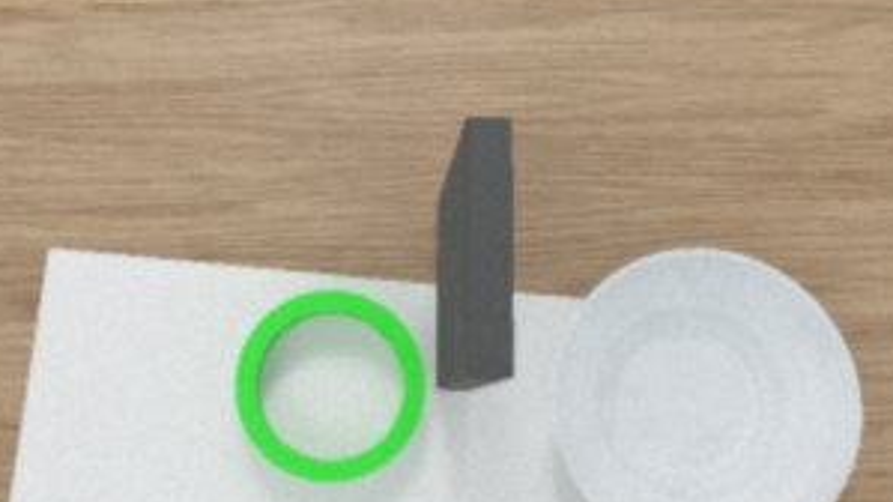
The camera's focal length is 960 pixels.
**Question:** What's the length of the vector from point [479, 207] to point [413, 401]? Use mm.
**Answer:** 146

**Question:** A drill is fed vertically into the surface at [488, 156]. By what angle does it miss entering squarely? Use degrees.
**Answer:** 0

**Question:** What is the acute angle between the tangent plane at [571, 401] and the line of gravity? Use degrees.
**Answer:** 50

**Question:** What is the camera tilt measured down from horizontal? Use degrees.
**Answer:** 79

